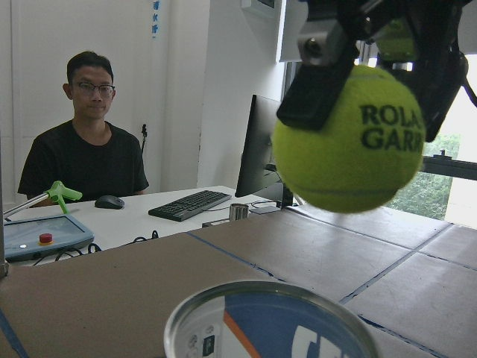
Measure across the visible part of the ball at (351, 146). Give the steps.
Physical span ≈ 6.9 cm
Endpoints: (291, 190), (416, 101)
Span in the image = sqrt((416 - 291)^2 + (190 - 101)^2) = 153 px
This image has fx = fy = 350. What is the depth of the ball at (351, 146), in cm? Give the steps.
Depth = focal length * physical span / span in the image = 350 * 6.9 / 153 = 15.8 cm
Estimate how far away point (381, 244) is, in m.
0.886
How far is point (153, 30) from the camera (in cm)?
257.5
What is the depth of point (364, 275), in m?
0.686
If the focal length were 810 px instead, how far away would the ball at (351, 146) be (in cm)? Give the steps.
Depth = focal length * physical span / span in the image = 810 * 6.9 / 153 = 36.5 cm
